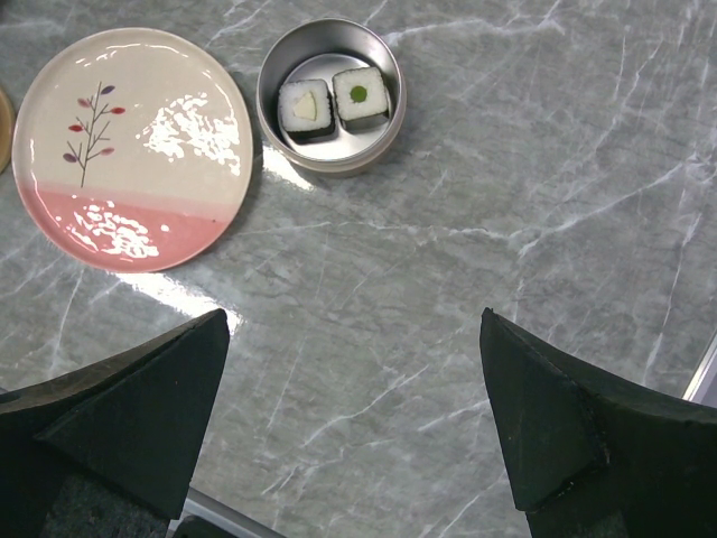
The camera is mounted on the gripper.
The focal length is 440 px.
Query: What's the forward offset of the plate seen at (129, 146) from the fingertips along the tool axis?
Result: 24.0 cm
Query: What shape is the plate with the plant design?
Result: The plate is round.
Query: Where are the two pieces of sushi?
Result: They are in the round metal tin.
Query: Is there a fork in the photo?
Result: No, there isn't one.
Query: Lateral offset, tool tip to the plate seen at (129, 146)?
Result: Left 20.2 cm
